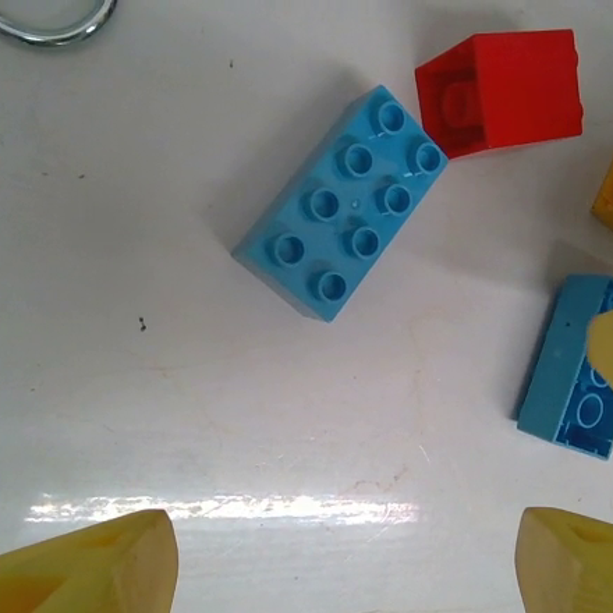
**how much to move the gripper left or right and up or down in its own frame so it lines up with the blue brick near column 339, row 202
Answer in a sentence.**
To line the gripper up with the blue brick near column 339, row 202 in its own frame, it should move 1 millimeter to the left and 39 millimeters up.

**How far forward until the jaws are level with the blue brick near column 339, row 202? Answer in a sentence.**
Only counting the approach direction, the blue brick near column 339, row 202 is forward of the fingertip plane by 82 millimeters.

